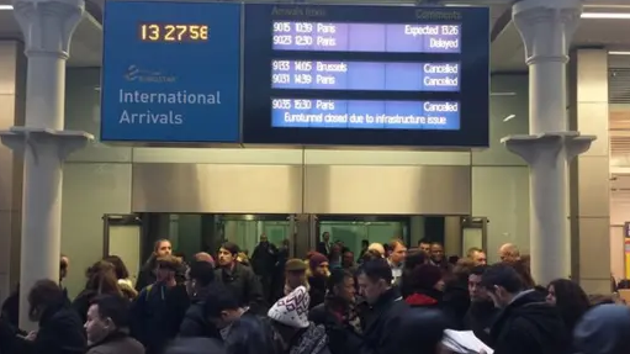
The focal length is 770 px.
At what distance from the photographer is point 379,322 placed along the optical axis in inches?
185

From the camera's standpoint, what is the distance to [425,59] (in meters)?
7.08

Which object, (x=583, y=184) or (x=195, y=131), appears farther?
(x=583, y=184)

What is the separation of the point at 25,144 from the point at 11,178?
3.51 m

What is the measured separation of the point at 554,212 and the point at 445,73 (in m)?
1.86

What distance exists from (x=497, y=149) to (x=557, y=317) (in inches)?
345

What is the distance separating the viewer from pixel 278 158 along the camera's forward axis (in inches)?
483

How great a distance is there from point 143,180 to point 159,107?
5.53 meters

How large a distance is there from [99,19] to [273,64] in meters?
3.16

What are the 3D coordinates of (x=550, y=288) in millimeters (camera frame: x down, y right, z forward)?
(709, 1505, 4906)

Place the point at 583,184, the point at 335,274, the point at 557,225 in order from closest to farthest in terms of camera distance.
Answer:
the point at 335,274
the point at 557,225
the point at 583,184

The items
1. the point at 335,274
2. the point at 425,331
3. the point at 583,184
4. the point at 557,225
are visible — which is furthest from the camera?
the point at 583,184

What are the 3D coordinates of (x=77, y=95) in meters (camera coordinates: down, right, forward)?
(-1.31, -3.83, 12.50)

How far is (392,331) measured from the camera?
4129 millimetres

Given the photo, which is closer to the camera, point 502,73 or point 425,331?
point 425,331

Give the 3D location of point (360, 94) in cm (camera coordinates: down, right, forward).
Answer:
(-75, 41, 701)

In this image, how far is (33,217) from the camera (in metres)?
7.71

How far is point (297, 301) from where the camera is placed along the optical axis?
4424mm

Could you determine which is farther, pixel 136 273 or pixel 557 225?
pixel 136 273

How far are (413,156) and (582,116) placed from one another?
282 centimetres

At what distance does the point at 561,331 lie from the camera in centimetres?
373

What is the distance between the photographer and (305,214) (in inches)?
477

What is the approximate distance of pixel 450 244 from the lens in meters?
12.3
